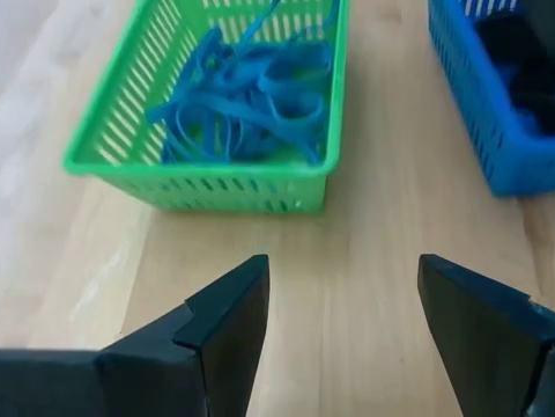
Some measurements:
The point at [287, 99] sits 19 centimeters from the camera.
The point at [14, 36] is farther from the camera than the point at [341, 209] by 13 centimeters.
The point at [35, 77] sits 29 centimeters from the camera.
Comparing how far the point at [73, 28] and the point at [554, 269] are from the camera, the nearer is the point at [554, 269].
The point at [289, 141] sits 19 centimeters from the camera.
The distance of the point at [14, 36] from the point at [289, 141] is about 27 centimeters.
